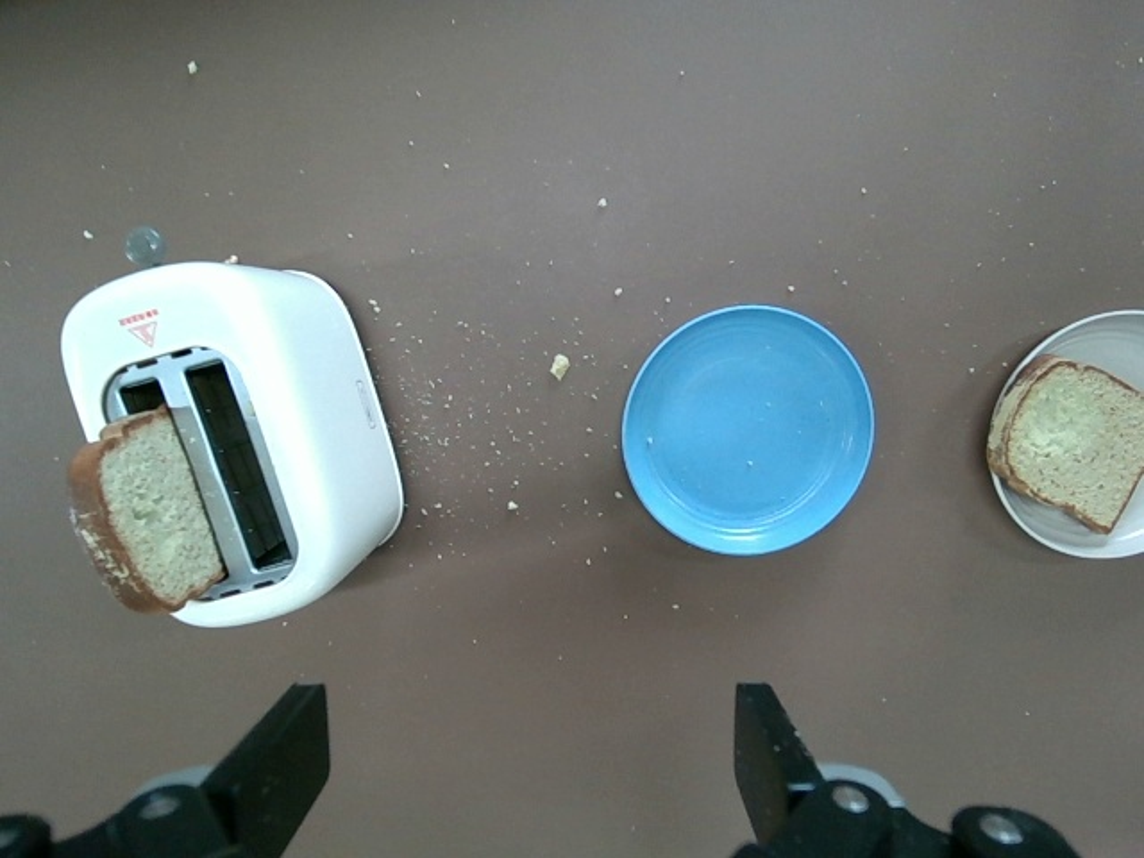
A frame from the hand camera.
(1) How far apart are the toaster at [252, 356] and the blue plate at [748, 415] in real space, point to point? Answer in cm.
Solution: 36.2 centimeters
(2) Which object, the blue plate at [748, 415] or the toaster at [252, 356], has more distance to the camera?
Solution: the blue plate
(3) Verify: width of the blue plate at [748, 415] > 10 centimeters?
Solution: yes
